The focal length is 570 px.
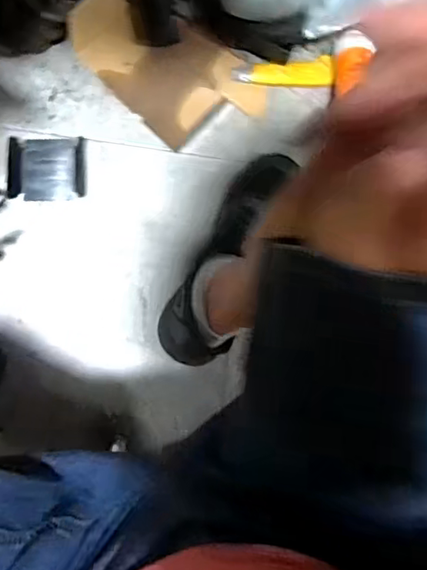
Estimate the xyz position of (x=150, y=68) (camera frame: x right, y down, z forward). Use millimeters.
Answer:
(-85, -290, 731)

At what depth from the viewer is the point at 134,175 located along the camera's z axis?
744 mm

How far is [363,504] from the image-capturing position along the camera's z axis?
40.7 cm

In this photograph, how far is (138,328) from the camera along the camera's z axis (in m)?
0.760

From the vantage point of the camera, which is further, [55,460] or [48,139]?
[48,139]

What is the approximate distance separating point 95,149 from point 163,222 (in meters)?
0.130

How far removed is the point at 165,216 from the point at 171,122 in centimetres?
12.5

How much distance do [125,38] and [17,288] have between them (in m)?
0.353

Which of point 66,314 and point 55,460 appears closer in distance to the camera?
point 55,460

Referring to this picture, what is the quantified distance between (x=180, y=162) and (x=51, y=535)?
455 millimetres

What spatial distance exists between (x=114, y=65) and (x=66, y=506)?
0.519 metres

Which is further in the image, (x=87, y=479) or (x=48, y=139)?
(x=48, y=139)

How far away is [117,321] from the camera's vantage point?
0.760 meters

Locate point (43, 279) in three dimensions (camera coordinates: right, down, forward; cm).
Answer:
(-21.6, -1.2, 74.9)

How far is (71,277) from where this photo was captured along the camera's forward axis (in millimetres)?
754

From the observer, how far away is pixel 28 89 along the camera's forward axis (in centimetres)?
70.9

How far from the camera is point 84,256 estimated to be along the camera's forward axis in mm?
755

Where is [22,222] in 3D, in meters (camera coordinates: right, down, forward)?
(-0.243, -0.084, 0.740)

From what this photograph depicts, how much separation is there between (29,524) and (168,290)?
371 mm

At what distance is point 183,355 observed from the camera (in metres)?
0.706

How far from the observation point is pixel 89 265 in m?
0.756
